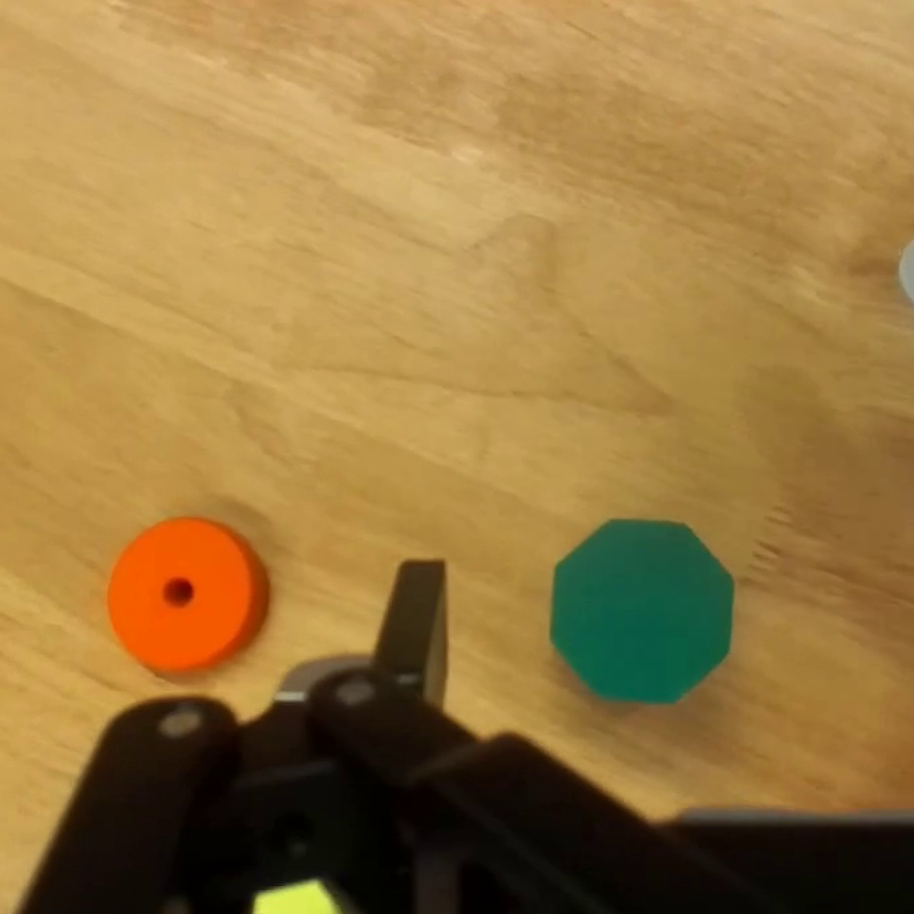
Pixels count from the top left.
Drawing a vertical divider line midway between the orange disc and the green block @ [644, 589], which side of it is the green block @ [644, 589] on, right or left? right
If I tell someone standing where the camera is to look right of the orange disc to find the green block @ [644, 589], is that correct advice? yes
